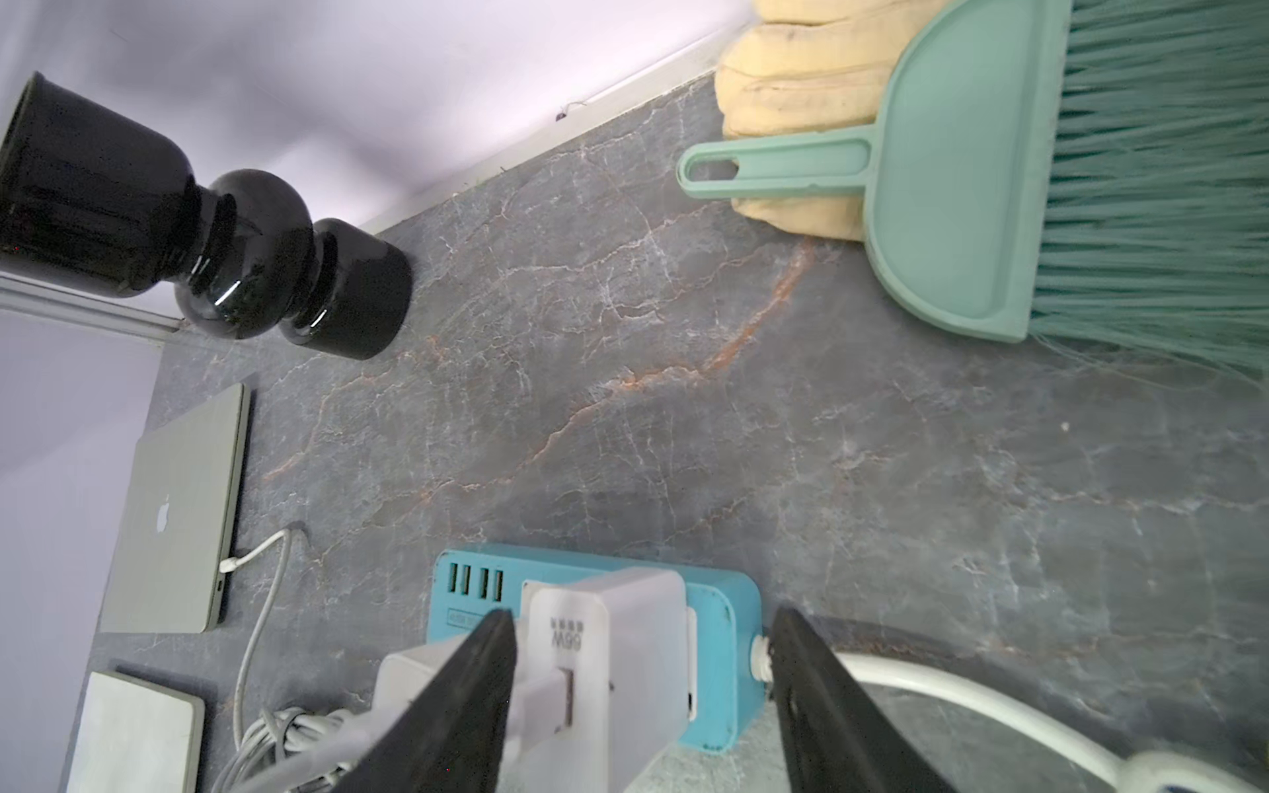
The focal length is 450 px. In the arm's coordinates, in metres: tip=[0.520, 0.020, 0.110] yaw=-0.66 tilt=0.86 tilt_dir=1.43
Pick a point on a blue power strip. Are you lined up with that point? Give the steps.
Blue power strip: at (478, 579)
Spot straight below the gripper: (740, 594)
Gap right in the image: about -0.124 m
Gap up in the image: about -0.004 m
Image right, in the arm's axes = (cos(yaw), sin(yaw)) = (cos(-0.66), sin(-0.66)) = (0.790, -0.613)
Image up, in the arm's axes = (-sin(yaw), cos(yaw)) = (0.613, 0.790)
Move = gap right * image right + gap up * image up = -0.124 * (0.790, -0.613) + (-0.004) * (0.613, 0.790) = (-0.100, 0.073) m
New position = tip + move = (0.520, 0.020) + (-0.100, 0.073) = (0.420, 0.093) m
Length of the move = sqrt((-0.100)^2 + 0.073^2) = 0.124 m
Lined up (within 0.02 m)? 0.124 >= 0.02, so no
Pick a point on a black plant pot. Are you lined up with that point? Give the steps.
Black plant pot: at (112, 224)
Spot straight below the gripper: (740, 594)
Gap right in the image: about -0.263 m
Gap up in the image: about 0.150 m
Image right, in the arm's axes = (cos(yaw), sin(yaw)) = (cos(-0.66), sin(-0.66)) = (0.790, -0.613)
Image up, in the arm's axes = (-sin(yaw), cos(yaw)) = (0.613, 0.790)
Move = gap right * image right + gap up * image up = -0.263 * (0.790, -0.613) + 0.150 * (0.613, 0.790) = (-0.116, 0.280) m
New position = tip + move = (0.520, 0.020) + (-0.116, 0.280) = (0.404, 0.300) m
Length of the move = sqrt((-0.116)^2 + 0.280^2) = 0.303 m
Lined up (within 0.02 m)? 0.303 >= 0.02, so no
